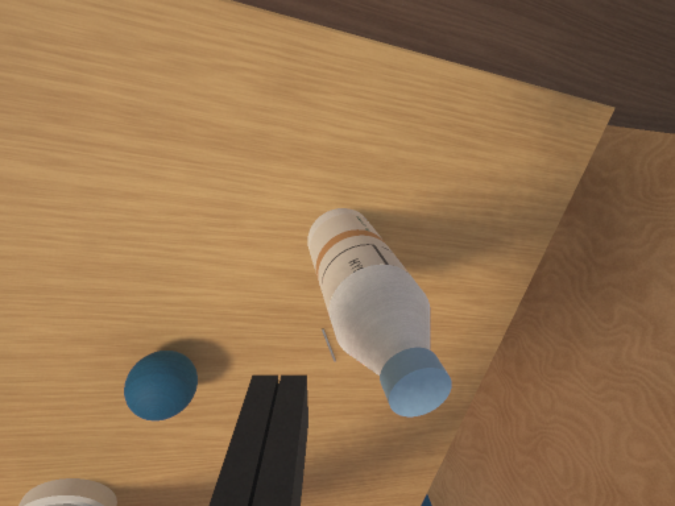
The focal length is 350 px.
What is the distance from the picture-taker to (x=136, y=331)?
30.5 cm

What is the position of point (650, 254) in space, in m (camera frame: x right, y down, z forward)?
(0.471, 0.003, 0.527)

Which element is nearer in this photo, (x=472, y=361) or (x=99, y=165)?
(x=99, y=165)

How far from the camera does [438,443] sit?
18.56 inches

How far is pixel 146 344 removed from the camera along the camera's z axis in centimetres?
31.3

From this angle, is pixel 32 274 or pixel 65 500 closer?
pixel 32 274

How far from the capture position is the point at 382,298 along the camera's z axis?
18.2 cm

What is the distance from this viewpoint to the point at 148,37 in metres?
0.218

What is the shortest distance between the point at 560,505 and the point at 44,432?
0.790 m

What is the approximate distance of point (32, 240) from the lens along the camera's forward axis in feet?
0.839

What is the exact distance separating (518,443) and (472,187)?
0.666m

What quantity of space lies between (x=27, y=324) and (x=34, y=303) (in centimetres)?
2.2

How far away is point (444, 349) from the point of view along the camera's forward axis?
0.395 meters

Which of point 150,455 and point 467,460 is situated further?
point 467,460

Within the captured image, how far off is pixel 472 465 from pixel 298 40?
97.1cm

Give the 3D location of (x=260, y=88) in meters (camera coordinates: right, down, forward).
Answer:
(-0.054, -0.114, 0.243)

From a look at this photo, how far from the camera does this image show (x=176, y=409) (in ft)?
0.936
